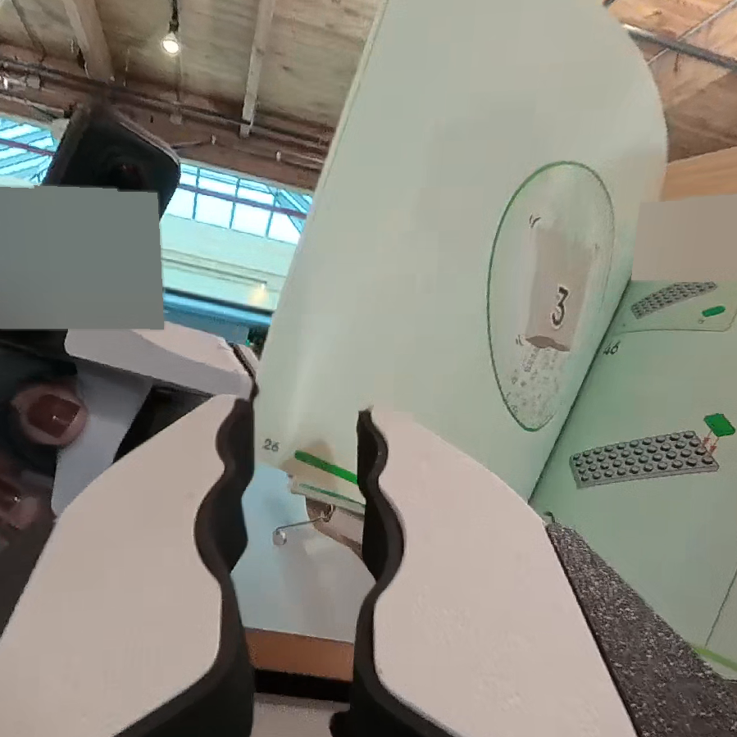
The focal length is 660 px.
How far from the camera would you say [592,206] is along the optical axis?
0.25 meters

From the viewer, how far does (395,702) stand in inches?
2.58

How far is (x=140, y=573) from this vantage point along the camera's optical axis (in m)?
0.08

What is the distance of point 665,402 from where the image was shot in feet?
0.87

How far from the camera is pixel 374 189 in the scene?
17.4 cm

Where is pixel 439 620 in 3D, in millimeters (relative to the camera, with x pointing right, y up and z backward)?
(8, -31, -76)

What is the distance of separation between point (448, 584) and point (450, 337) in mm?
121

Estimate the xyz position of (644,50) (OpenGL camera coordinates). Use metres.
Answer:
(1.642, 1.868, -4.592)

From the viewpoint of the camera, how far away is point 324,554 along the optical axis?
775 millimetres

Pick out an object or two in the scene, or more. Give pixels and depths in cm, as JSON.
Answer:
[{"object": "raised instruction booklet", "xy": [470, 199], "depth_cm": 19.9}]

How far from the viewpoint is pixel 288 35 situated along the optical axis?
16.152 feet

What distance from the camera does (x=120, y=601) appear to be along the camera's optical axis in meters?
0.07
